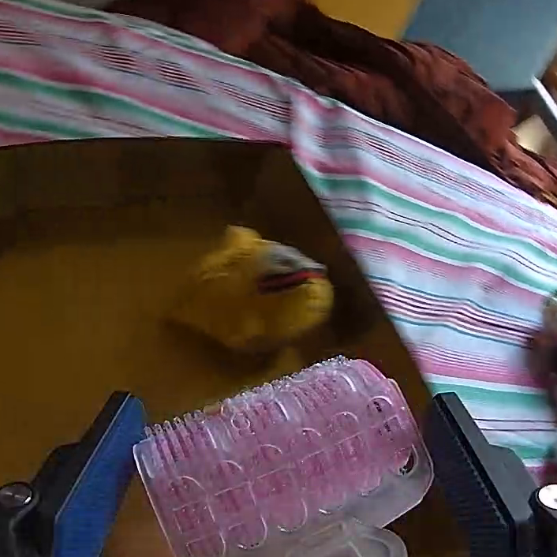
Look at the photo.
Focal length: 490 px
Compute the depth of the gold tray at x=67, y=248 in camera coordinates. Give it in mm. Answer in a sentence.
The gold tray at x=67, y=248 has a depth from the camera of 250 mm.
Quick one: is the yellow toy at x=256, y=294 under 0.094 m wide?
Yes
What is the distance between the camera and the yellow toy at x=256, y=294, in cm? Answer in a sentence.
The camera sees the yellow toy at x=256, y=294 at a depth of 23.2 cm.
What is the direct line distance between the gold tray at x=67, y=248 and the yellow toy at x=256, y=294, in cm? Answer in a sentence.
The actual distance between the gold tray at x=67, y=248 and the yellow toy at x=256, y=294 is close to 11.0 cm.
